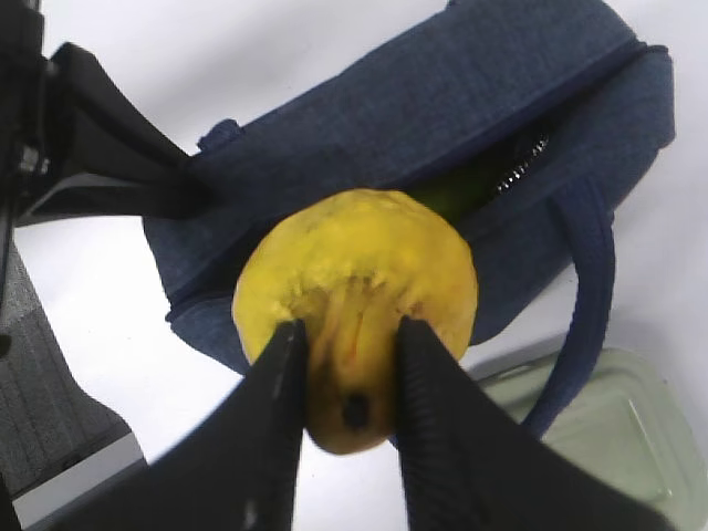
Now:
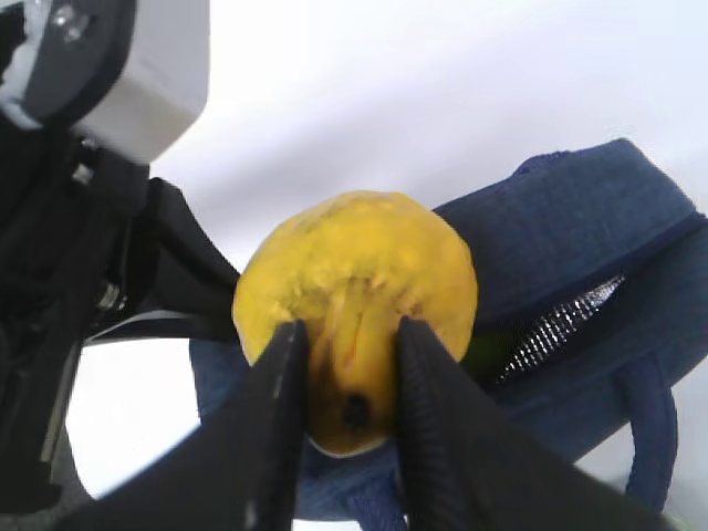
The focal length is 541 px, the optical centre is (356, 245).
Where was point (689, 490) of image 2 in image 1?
[647, 339]
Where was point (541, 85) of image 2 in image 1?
out of view
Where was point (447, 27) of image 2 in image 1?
out of view
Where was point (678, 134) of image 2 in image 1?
out of view
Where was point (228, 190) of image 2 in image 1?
[184, 96]
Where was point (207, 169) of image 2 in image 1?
[160, 76]
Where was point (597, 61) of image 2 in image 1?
out of view
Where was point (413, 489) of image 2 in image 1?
on the gripper
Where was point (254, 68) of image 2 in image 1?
out of view
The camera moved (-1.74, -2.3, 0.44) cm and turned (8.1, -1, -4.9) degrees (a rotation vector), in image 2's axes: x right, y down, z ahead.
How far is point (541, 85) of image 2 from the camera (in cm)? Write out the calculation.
Same point in image 1: out of view, so can't triangulate
Depth ≈ 45.3 cm
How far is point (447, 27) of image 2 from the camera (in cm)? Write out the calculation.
Same point in image 1: out of view, so can't triangulate
Depth ≈ 49.2 cm
